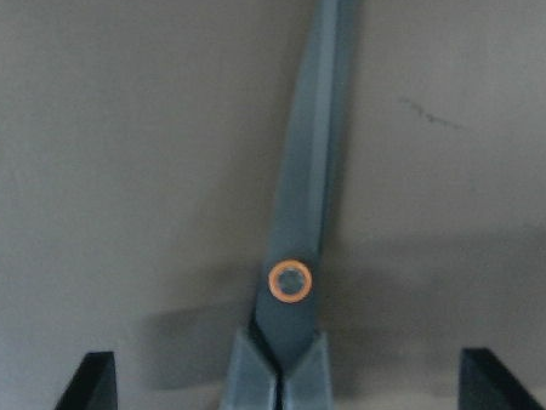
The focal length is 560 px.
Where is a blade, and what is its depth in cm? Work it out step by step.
Pixel: (286, 324)
Opposite edges: (284, 153), (335, 160)
Apparent span = √((335 - 284)² + (160 - 153)²) = 51 px
Actual span ≈ 1.3 cm
Depth = focal length × actual span / apparent span = 560 × 1.3 / 51 = 14.3 cm
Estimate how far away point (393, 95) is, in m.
0.14
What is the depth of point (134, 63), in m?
0.14
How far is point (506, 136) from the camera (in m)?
0.14
